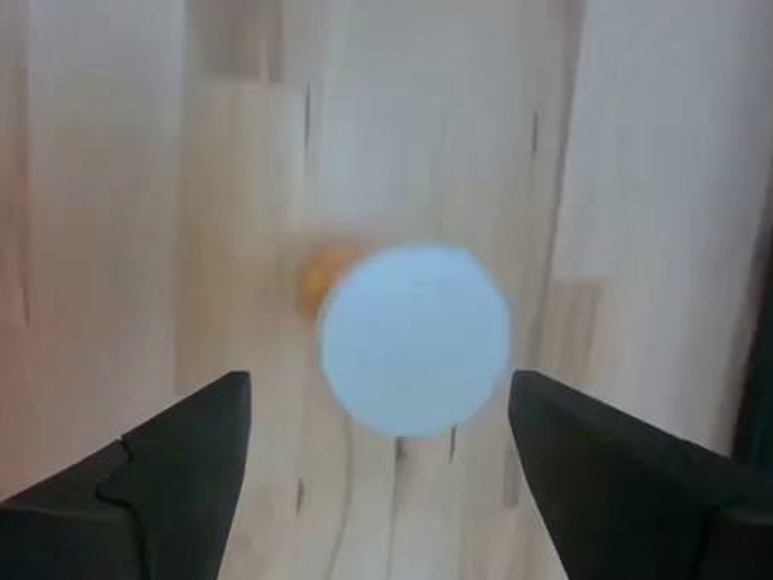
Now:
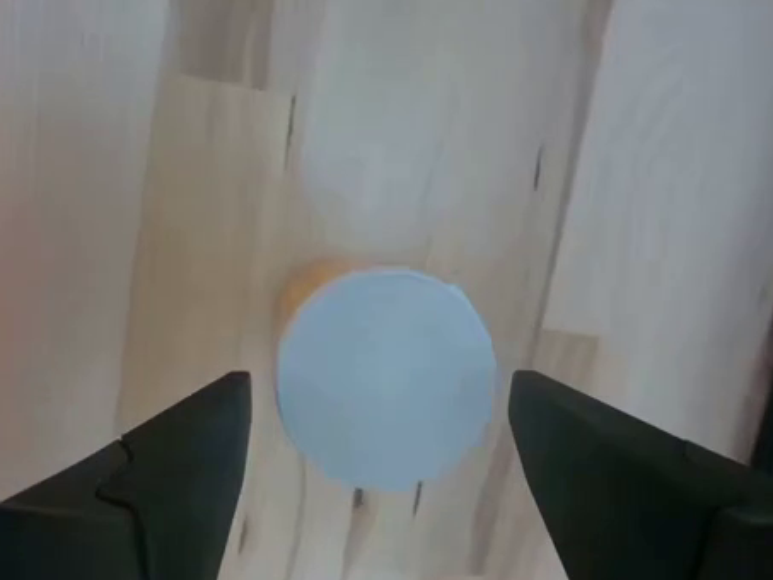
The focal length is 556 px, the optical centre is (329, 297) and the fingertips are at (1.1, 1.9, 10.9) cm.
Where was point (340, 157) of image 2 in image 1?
[353, 142]
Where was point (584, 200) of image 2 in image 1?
[579, 157]
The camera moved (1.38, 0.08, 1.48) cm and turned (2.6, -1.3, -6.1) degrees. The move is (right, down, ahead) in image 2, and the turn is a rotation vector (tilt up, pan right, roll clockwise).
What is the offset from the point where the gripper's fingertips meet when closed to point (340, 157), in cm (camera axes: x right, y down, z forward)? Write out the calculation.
In image 1: (353, 142)
Lens distortion: small
Corrected for the turn = (353, 142) rotated by (-2.6, 1.3, 6.1) degrees = (380, 173)
Parallax in x = 380 - 340 = 40 px
Pixels from centre = 380 - 329 = 51 px
Depth = (focal length × move right - pixels from centre × move ahead) / parallax = (556 × 1.38 - 51 × 1.48) / 40 = (767.28 - 75.48) / 40 = 691.8 / 40 = 17.3 cm
Right of the camera = (x - centre x) × depth / focal length = (340 - 329) × 17.3 / 556 = 0.3 cm
Down from the camera = (y - centre y) × depth / focal length = (157 - 297) × 17.3 / 556 = -4.4 cm
From the fingertips = (right, down, depth) - fingertips = (0.3, -4.4, 17.3) - (1.1, 1.9, 10.9) = (-0.8, -6.3, 6.4) cm
Between the fingers? no
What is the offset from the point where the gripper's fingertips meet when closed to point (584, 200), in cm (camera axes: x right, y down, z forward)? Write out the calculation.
In image 1: (579, 157)
Lens distortion: small
Corrected for the turn = (579, 157) rotated by (-2.6, 1.3, 6.1) degrees = (604, 210)
Parallax in x = 604 - 584 = 20 px
Pixels from centre = 604 - 329 = 275 px
Depth = (focal length × move right - pixels from centre × move ahead) / parallax = (556 × 1.38 - 275 × 1.48) / 20 = (767.28 - 407) / 20 = 360.28 / 20 = 18.0 cm
Right of the camera = (x - centre x) × depth / focal length = (584 - 329) × 18.0 / 556 = 8.3 cm
Down from the camera = (y - centre y) × depth / focal length = (200 - 297) × 18.0 / 556 = -3.1 cm
From the fingertips = (right, down, depth) - fingertips = (8.3, -3.1, 18.0) - (1.1, 1.9, 10.9) = (7.2, -5.0, 7.1) cm
Between the fingers? no
